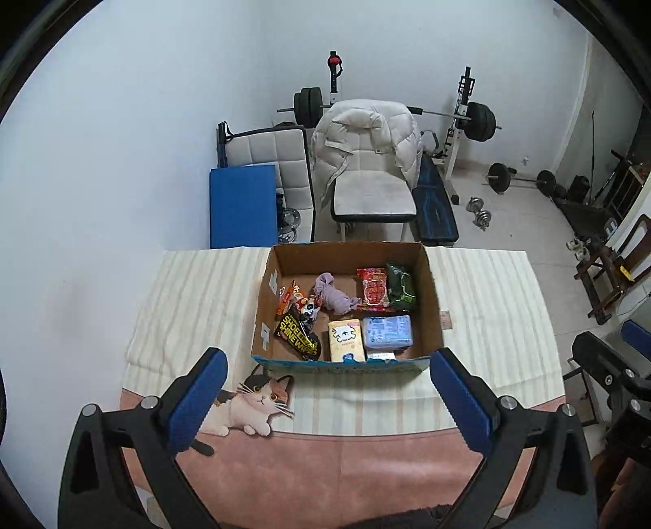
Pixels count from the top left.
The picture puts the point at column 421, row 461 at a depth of 14.1 in.
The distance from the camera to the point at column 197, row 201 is 33.5 in.
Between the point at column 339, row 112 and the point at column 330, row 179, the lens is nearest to the point at column 339, row 112.
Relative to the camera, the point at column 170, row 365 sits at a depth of 19.0 in.
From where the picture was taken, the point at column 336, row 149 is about 48.4 in away.
